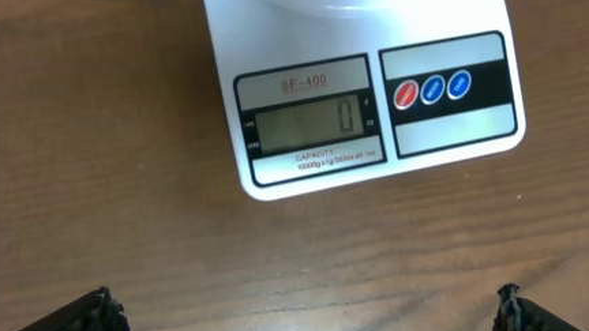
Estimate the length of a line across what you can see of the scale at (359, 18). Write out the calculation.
Actual span: about 15.0 cm
Opposite edges: (217, 63), (505, 7)
Span in the image = sqrt((505 - 217)^2 + (63 - 7)^2) = 293 px
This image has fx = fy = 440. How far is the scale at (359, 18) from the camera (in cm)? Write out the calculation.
Distance from the camera = focal length * actual span / span in the image = 440 * 15.0 / 293 = 22.5 cm
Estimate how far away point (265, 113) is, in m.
0.21
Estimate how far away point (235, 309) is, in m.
0.22
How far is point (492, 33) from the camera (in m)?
0.23
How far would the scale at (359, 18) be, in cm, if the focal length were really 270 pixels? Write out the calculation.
Distance from the camera = focal length * actual span / span in the image = 270 * 15.0 / 293 = 13.8 cm
